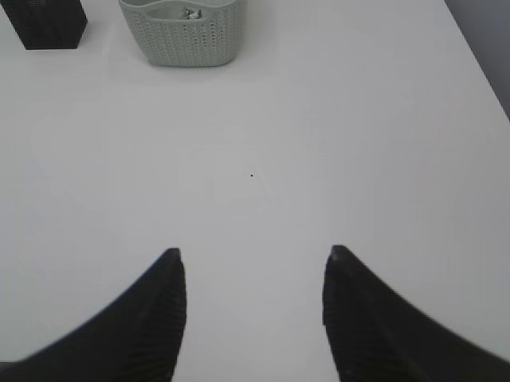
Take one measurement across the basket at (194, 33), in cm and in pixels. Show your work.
Physical size ≈ 13.4 cm
Opposite edges: (132, 33), (241, 33)
Size in the image = 241 - 132 = 109 px
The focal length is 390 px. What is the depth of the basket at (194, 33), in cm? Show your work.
Distance from the camera = focal length · physical size / size in the image = 390 · 13.4 / 109 = 47.9 cm
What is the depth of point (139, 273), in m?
0.351
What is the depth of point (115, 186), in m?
0.407
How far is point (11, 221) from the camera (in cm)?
38.3
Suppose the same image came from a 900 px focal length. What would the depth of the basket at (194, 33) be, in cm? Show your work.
Distance from the camera = focal length · physical size / size in the image = 900 · 13.4 / 109 = 110.6 cm
